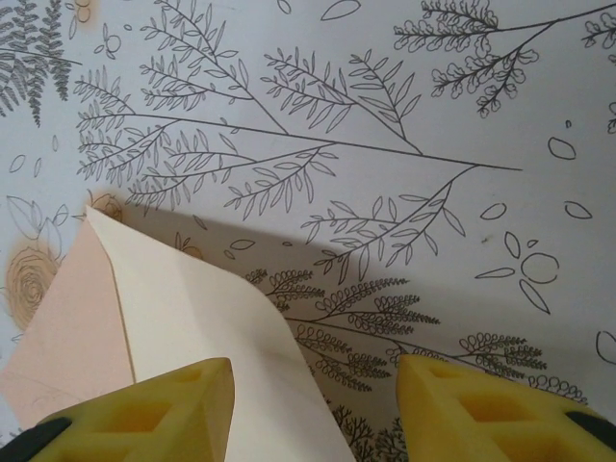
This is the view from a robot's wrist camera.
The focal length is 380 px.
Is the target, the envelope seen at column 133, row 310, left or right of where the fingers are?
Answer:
Pretty sure it's left.
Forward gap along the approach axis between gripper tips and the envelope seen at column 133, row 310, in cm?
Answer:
Approx. 4.8 cm.
